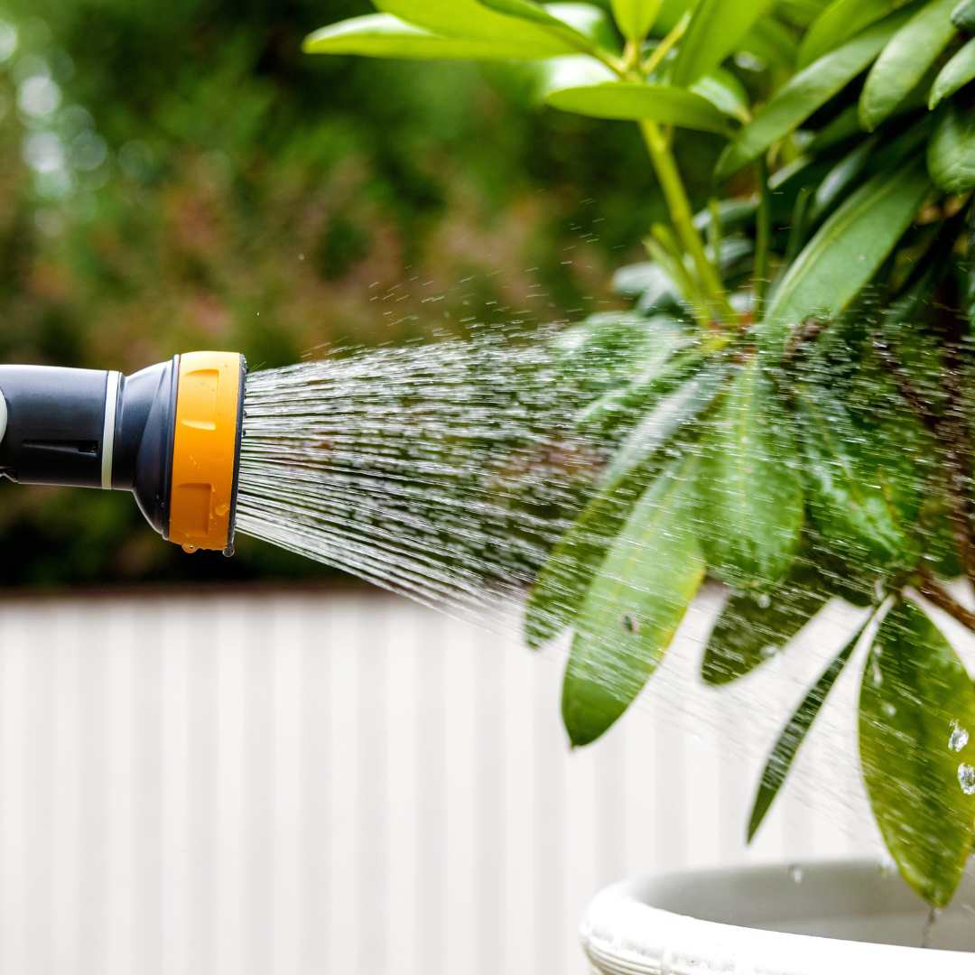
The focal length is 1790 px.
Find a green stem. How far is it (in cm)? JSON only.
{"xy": [684, 219], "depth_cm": 66.2}
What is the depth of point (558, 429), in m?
0.650
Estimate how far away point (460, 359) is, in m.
0.643
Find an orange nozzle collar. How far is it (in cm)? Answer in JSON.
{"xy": [207, 450], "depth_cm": 51.2}
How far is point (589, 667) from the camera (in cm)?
56.8
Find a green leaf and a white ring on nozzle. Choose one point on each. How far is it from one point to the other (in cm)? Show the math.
Green leaf: at (634, 607), depth ≈ 57.1 cm
White ring on nozzle: at (109, 428), depth ≈ 51.7 cm
Gap in the image plane ≈ 16.5 cm
Depth gap = 57.1 − 51.7 = 5.4 cm
Distance = √(gap in the image plane² + depth gap²) = √(16.5² + 5.4²) = 17.4 cm
